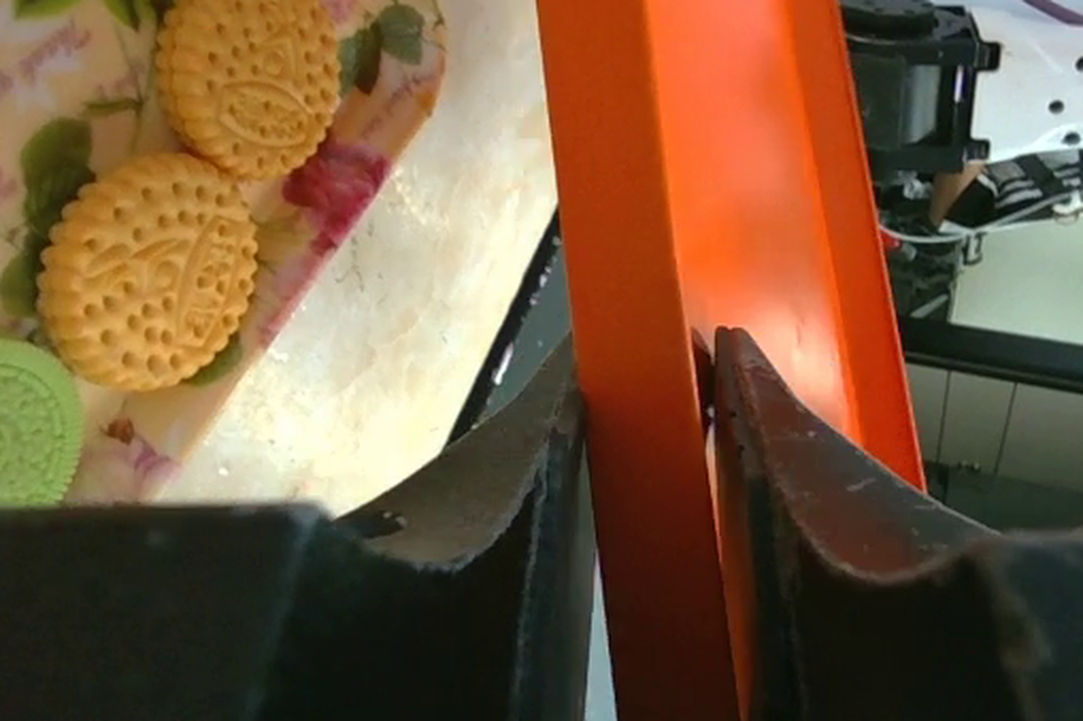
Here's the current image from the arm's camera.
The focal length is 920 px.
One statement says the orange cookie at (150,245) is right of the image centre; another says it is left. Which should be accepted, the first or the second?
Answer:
the second
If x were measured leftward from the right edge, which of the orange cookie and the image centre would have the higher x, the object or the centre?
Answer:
the object
